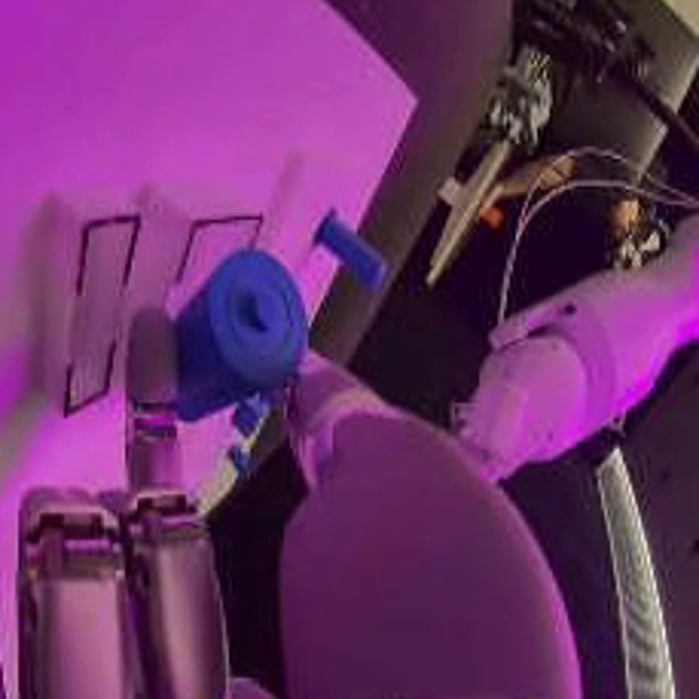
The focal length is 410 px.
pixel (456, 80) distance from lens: 38.7 cm
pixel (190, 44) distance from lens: 9.6 cm
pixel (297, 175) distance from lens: 19.0 cm
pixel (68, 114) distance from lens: 7.4 cm
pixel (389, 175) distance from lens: 34.7 cm
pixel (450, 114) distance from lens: 43.8 cm
